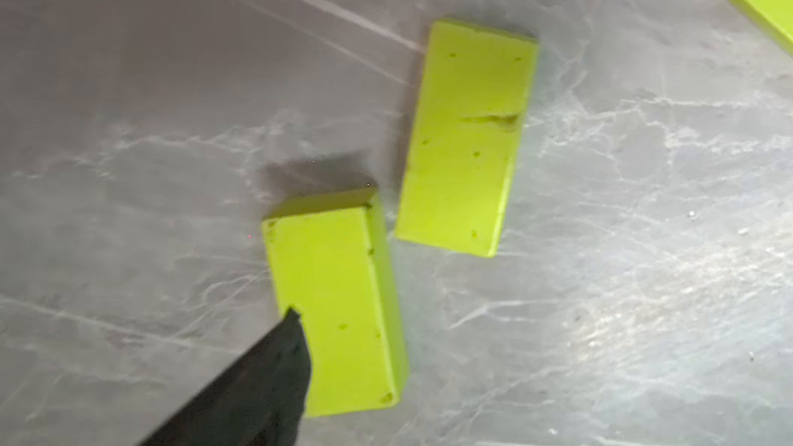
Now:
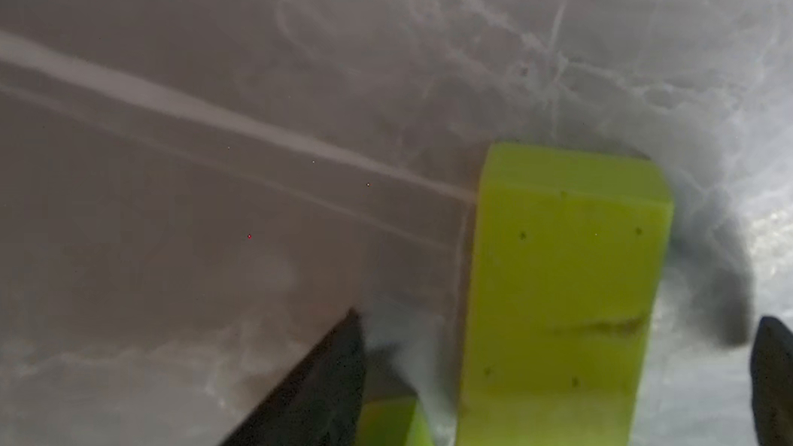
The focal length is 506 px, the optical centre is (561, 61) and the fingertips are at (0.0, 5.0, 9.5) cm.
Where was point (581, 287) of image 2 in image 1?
[483, 92]
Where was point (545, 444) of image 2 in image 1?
[455, 196]
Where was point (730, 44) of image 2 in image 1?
out of view
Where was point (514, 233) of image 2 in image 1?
[446, 53]
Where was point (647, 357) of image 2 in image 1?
[520, 148]
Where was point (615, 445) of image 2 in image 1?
[496, 198]
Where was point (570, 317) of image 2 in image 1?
[476, 110]
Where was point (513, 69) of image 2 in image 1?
out of view
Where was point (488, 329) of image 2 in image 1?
[427, 114]
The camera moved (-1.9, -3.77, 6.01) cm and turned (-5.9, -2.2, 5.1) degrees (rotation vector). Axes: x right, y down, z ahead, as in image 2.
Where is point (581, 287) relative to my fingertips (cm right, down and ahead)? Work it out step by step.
Same point in image 1: (483, 92)
Lens distortion: small
With the camera's turn undone = (483, 92) rotated by (5.9, 2.2, -5.1) degrees = (504, 46)
Shift in y = 46 - 287 = -241 px
Pixels from centre = 46 - 61 = -15 px
Depth = (focal length * move down - pixels from centre * move ahead) / shift = (506 * (-3.77) - (-15) * 6.01) / (-241) = (-1907.62 - (-90.15)) / (-241) = -1817.47 / (-241) = 7.5 cm
Right of the camera ≈ 0.3 cm
Down from the camera ≈ 3.2 cm
Offset = (right, down, depth) - fingertips = (0.3, 3.2, 7.5) - (0.0, 5.0, 9.5) = (0.3, -1.8, -2.0) cm
Would the fingertips close on that exact spot? no
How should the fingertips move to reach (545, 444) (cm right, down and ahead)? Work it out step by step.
Same point in image 1: (455, 196)
Lens distortion: small
With the camera's turn undone = (455, 196) rotated by (5.9, 2.2, -5.1) degrees = (487, 149)
Shift in y = 149 - 444 = -295 px
Pixels from centre = 149 - 61 = 88 px
Depth = (focal length * move down - pixels from centre * move ahead) / shift = (506 * (-3.77) - 88 * 6.01) / (-295) = (-1907.62 - 528.88) / (-295) = -2436.5 / (-295) = 8.3 cm
Right of the camera ≈ -0.3 cm
Down from the camera ≈ 5.9 cm
Offset = (right, down, depth) - fingertips = (-0.3, 5.9, 8.3) - (0.0, 5.0, 9.5) = (-0.3, 0.9, -1.2) cm
Would the fingertips close on that exact spot? yes
